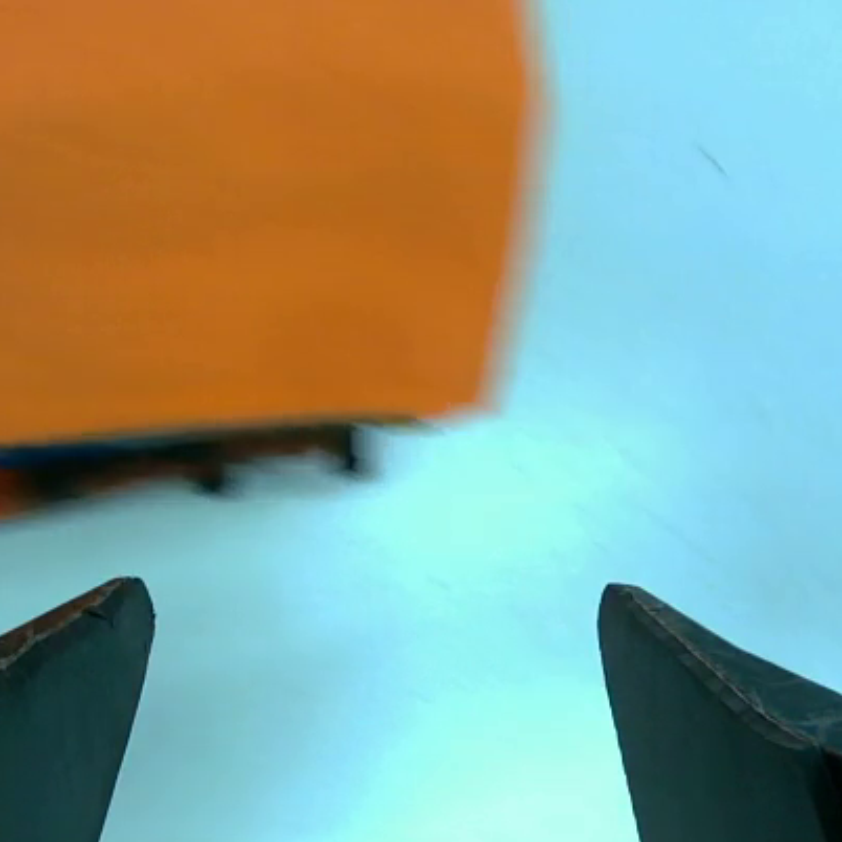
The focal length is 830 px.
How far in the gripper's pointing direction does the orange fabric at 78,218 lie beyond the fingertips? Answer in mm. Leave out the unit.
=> 124
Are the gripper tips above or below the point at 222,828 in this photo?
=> above
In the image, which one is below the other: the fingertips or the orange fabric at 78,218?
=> the fingertips
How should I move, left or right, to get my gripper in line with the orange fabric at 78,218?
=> left
